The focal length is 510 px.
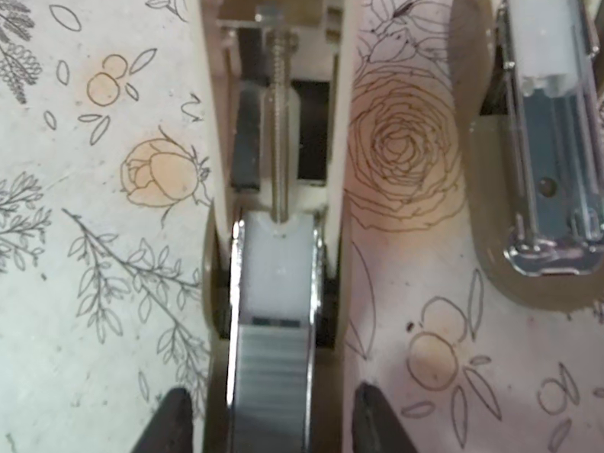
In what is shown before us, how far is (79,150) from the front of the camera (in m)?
0.123

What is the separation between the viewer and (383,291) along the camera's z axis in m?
0.119

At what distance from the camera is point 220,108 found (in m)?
0.074

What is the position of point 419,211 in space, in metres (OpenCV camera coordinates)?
(0.027, -0.004, 0.120)

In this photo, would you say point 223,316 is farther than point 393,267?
No

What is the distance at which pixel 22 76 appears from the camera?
0.411ft

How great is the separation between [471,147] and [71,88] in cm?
9.8

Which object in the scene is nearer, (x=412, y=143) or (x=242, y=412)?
(x=242, y=412)

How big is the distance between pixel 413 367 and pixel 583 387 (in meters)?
0.034

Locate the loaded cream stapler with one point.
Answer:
(279, 78)

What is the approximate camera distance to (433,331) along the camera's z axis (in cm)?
11.8

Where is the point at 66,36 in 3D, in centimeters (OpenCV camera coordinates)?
(-6.3, -4.7, 12.6)

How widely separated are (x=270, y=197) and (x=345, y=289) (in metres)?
0.024

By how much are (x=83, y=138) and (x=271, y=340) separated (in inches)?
2.64

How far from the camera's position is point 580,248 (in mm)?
102

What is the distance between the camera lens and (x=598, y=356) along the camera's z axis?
0.384 ft

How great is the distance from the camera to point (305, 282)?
9.8 cm
